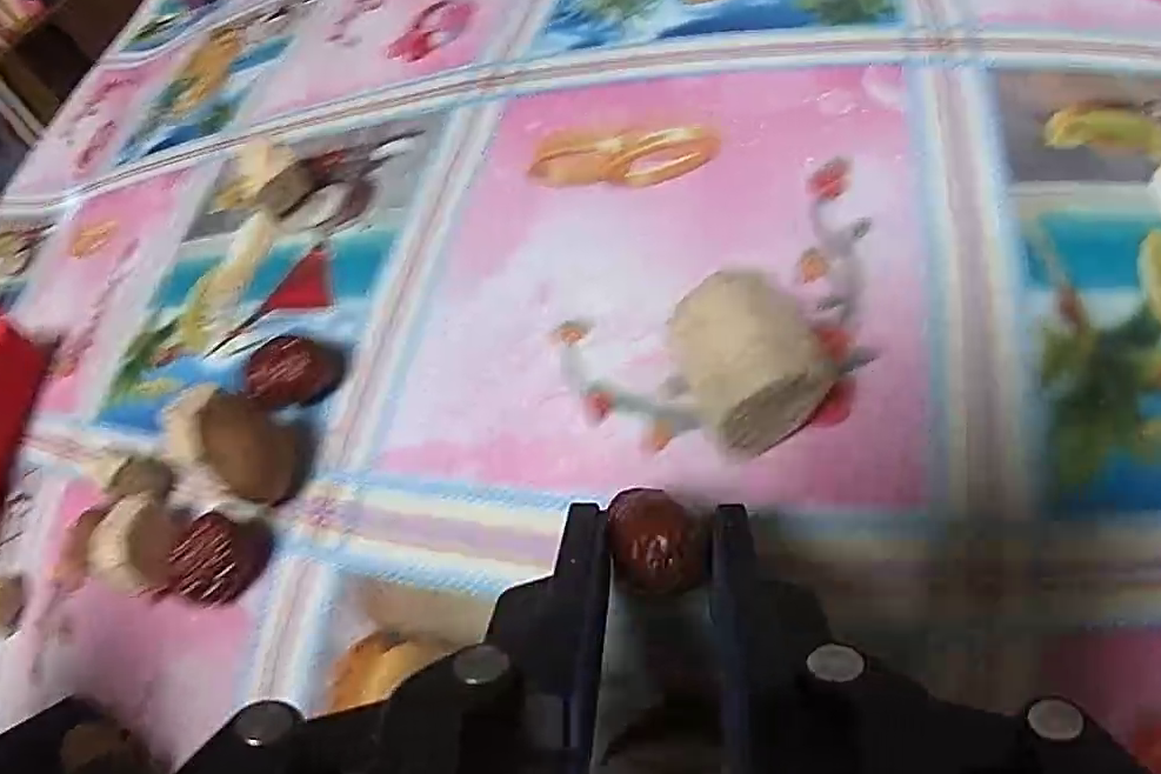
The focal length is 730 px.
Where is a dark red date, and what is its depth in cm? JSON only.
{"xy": [655, 540], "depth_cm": 11.6}
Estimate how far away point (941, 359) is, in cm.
13.8
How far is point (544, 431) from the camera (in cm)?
15.3
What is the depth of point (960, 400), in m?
0.132
